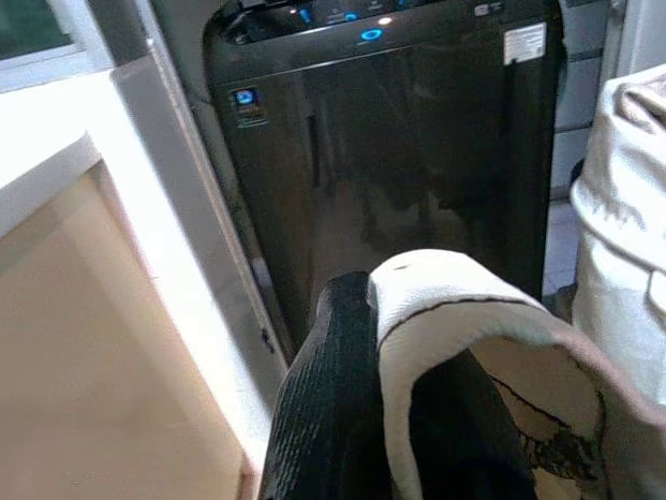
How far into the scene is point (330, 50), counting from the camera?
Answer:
60.6cm
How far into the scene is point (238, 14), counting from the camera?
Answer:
63.5cm
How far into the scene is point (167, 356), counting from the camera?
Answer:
64.6cm
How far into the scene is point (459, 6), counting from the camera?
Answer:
58.8cm
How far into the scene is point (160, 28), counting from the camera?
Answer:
58.5cm
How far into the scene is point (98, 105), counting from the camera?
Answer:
49.6cm
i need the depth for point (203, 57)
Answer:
63.2cm
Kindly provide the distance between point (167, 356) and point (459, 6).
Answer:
64.6cm
